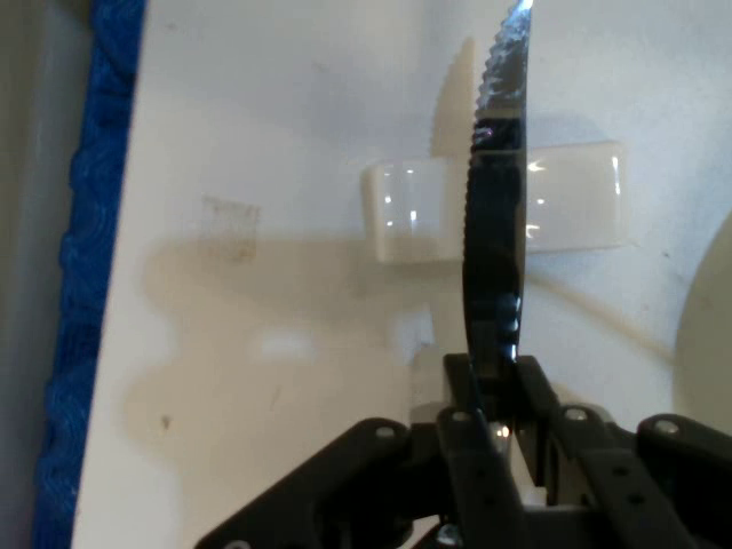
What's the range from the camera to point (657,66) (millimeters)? around 210 mm
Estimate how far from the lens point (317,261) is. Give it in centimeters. around 22 cm
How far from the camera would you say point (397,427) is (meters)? around 0.14 m
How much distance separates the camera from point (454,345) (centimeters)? around 22 cm
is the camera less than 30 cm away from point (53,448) no
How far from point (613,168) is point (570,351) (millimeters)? around 59 mm
